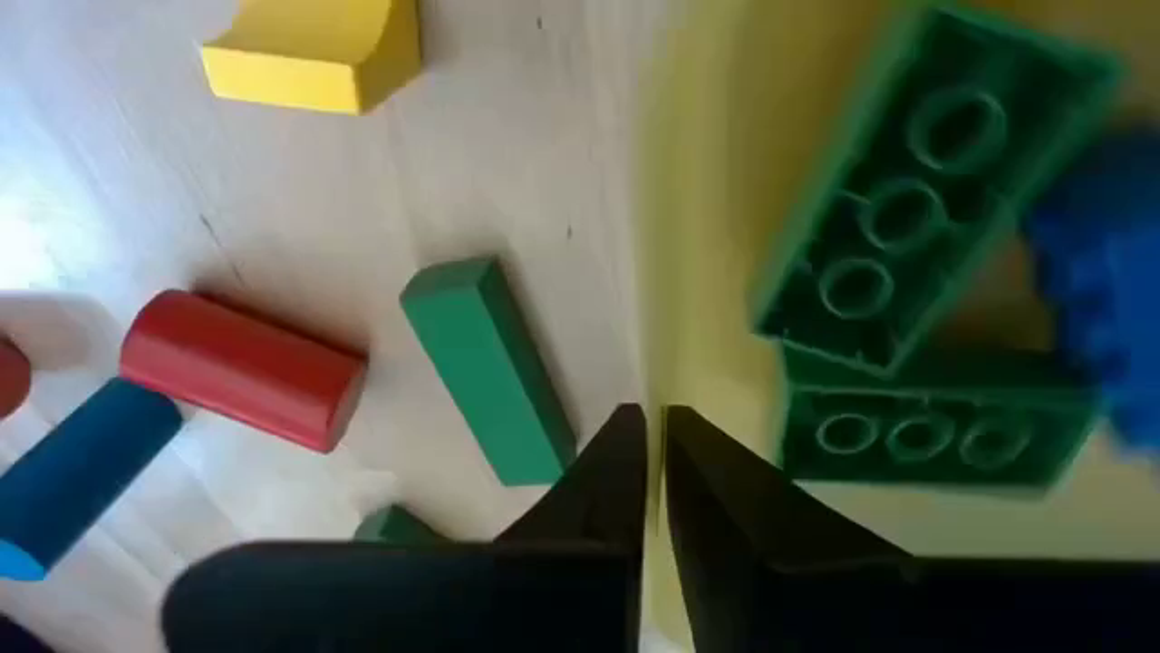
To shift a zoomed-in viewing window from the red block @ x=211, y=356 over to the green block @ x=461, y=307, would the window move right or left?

right

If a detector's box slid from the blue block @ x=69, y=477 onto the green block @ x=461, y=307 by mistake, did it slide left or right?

right

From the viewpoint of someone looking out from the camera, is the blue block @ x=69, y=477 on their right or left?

left

